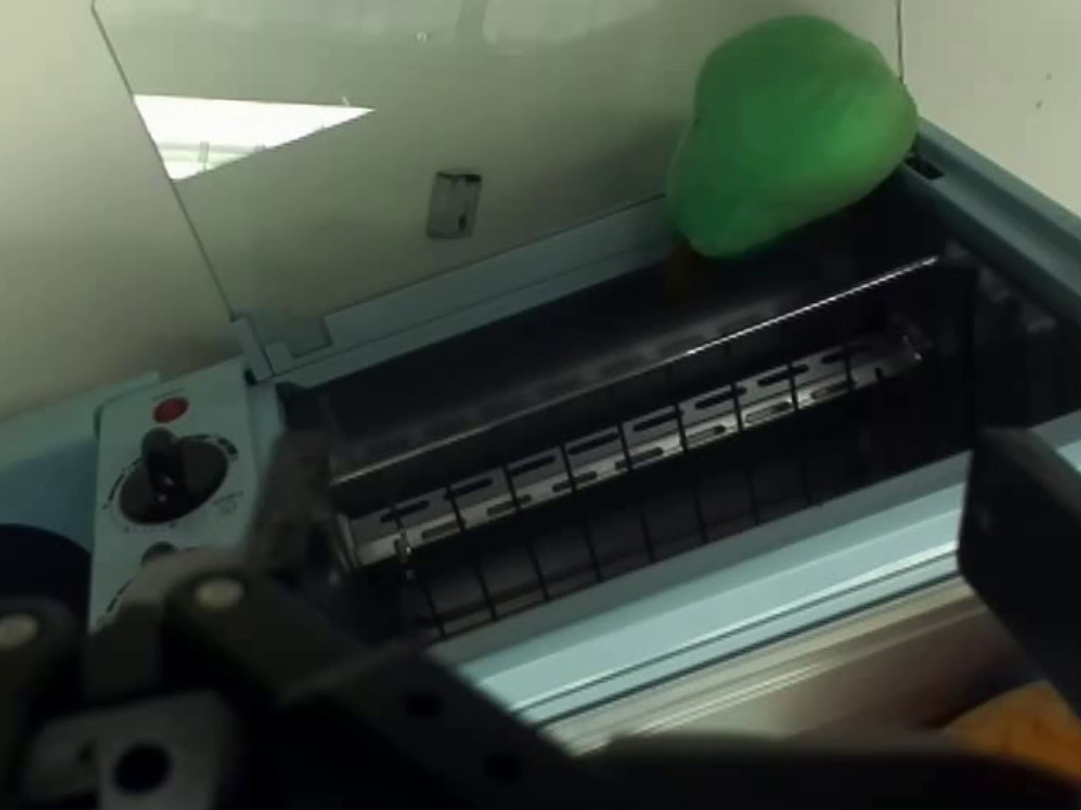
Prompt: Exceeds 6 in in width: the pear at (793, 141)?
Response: no

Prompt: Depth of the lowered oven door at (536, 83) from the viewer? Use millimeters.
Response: approx. 436 mm

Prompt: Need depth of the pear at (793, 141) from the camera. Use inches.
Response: approx. 13.8 in

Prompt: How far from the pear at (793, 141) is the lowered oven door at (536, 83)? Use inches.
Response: approx. 4.5 in

